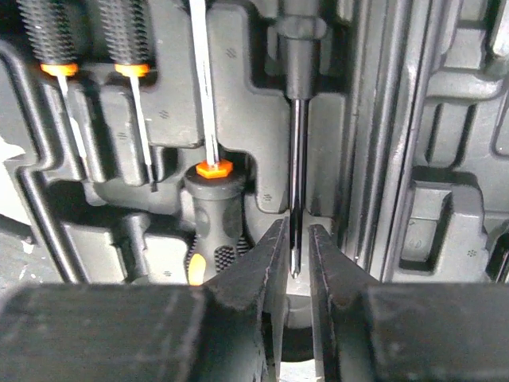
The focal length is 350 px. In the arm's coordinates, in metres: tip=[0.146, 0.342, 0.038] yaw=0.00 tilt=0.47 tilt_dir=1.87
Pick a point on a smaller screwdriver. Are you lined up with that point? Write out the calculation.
Smaller screwdriver: at (126, 25)
Spot straight below the gripper: (297, 231)
Gap right in the picture ≈ -0.059 m
Gap up in the picture ≈ 0.081 m
Picture right, in the arm's axes = (cos(yaw), sin(yaw)) = (cos(0.00), sin(0.00)) = (1.000, 0.000)
Picture up, in the arm's axes = (-sin(yaw), cos(yaw)) = (0.000, 1.000)
Move = gap right × picture right + gap up × picture up = -0.059 × (1.000, 0.000) + 0.081 × (0.000, 1.000) = (-0.059, 0.081) m
Goal = tip + move = (0.146, 0.342) + (-0.059, 0.081) = (0.087, 0.423) m
Distance to move = √((-0.059)² + 0.081²) = 0.100 m
Lined up (within 0.02 m)? 0.100 ≥ 0.02, so no
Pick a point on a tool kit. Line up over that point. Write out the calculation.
Tool kit: at (224, 99)
Spot straight below the gripper: (297, 231)
Gap right in the picture ≈ -0.027 m
Gap up in the picture ≈ 0.056 m
Picture right, in the arm's axes = (cos(yaw), sin(yaw)) = (cos(0.00), sin(0.00)) = (1.000, 0.000)
Picture up, in the arm's axes = (-sin(yaw), cos(yaw)) = (0.000, 1.000)
Move = gap right × picture right + gap up × picture up = -0.027 × (1.000, 0.000) + 0.056 × (0.000, 1.000) = (-0.027, 0.056) m
Goal = tip + move = (0.146, 0.342) + (-0.027, 0.056) = (0.119, 0.398) m
Distance to move = √((-0.027)² + 0.056²) = 0.062 m
Lined up already (within 0.02 m)? 0.062 ≥ 0.02, so no
